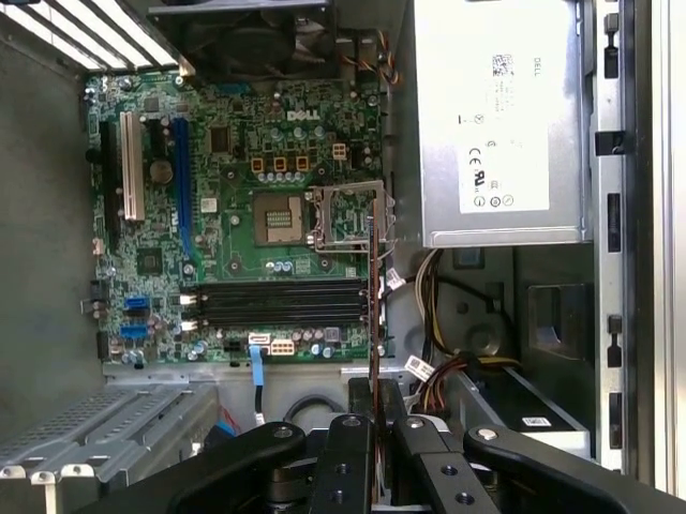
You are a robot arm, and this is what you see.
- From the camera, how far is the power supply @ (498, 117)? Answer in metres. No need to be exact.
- 0.20 metres.
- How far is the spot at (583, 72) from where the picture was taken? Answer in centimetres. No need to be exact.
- 20 centimetres.
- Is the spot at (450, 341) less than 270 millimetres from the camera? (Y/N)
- N.
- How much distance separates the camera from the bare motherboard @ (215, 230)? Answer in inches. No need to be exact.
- 14 inches.
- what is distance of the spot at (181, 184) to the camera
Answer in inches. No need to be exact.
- 13 inches.
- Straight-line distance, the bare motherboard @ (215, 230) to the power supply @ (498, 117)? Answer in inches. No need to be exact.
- 9 inches.
